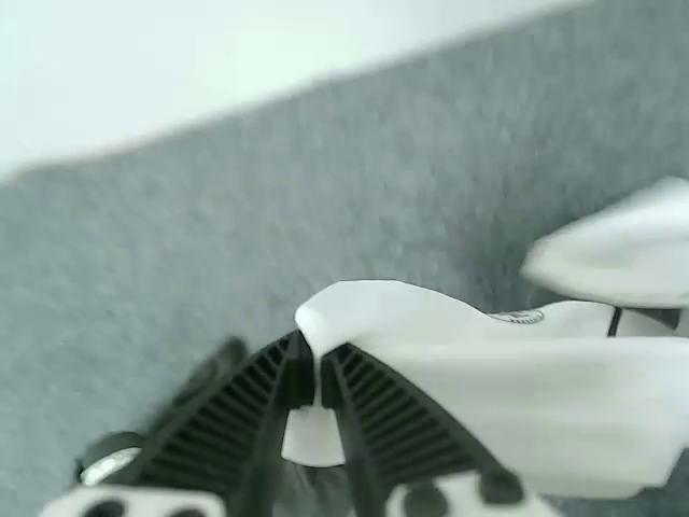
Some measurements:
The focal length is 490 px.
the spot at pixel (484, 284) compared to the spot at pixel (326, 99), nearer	spot at pixel (484, 284)
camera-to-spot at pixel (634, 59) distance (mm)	352
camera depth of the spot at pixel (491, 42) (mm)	372
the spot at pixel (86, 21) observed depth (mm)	418
